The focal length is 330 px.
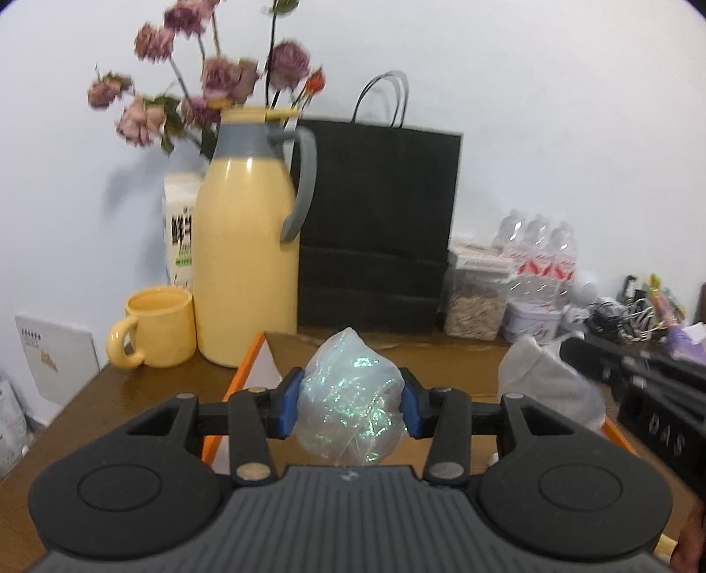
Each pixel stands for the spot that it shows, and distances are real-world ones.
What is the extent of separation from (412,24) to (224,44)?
360 millimetres

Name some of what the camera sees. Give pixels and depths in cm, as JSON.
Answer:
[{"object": "box", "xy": [441, 353], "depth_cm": 35.0}]

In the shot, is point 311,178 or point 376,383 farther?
point 311,178

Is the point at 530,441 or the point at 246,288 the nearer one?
the point at 530,441

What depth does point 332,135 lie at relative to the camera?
449 mm

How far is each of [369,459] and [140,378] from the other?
1.105 feet

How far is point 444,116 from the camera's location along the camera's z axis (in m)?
0.525

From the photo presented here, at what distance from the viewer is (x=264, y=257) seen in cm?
35.5

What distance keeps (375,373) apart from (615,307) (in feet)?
2.371

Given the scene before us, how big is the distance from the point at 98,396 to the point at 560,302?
31.88 inches

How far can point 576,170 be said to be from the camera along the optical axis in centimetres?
54.8

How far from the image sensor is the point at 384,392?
0.132 meters

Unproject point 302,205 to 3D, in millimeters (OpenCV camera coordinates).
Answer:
(-50, -92, 331)

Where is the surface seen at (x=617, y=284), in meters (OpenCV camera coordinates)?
(0.677, -0.025, 0.634)

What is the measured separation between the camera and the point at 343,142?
17.79 inches

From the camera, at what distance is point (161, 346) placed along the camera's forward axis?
35.3cm

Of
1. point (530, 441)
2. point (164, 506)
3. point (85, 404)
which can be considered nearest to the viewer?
point (164, 506)

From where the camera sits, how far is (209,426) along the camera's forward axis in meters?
0.092
